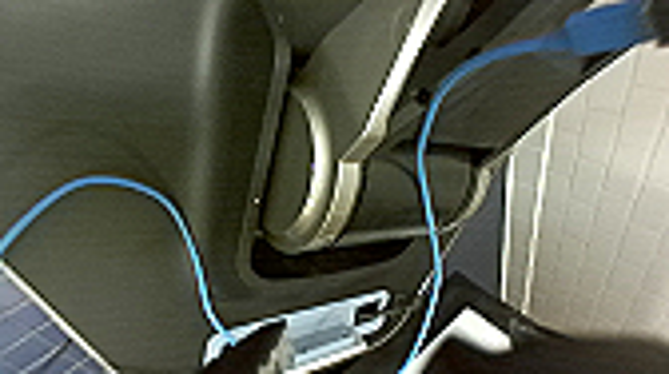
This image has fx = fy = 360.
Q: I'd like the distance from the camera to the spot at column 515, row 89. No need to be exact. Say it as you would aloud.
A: Two hundred twenty-eight millimetres.
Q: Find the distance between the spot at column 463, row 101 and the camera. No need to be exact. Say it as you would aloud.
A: Two hundred twenty millimetres.
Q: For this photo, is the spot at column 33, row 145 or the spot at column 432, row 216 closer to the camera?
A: The spot at column 33, row 145.
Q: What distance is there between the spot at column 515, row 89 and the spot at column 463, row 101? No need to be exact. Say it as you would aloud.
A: Thirty-eight millimetres.
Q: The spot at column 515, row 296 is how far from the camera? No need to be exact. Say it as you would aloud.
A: One thousand five hundred fifty-eight millimetres.
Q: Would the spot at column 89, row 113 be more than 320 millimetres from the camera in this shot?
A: No.
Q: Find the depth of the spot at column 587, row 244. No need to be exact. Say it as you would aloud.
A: One thousand one hundred thirty-six millimetres.
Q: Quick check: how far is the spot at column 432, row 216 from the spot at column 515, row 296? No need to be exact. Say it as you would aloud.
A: One thousand five hundred fifty-one millimetres.
